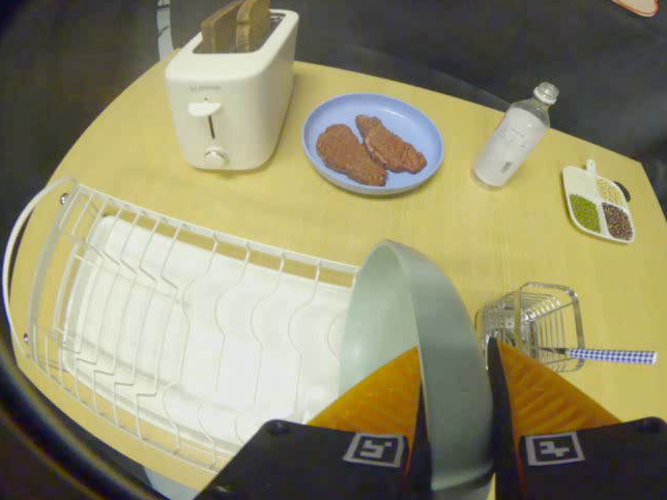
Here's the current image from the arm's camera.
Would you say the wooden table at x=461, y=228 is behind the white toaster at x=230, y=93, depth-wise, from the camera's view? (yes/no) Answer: yes
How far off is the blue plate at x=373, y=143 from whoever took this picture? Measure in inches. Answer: 18
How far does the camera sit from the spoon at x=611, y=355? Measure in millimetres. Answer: 194
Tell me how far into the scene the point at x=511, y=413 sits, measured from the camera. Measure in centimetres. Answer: 8
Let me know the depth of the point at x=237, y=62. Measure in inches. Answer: 13
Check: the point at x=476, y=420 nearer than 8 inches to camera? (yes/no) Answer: yes
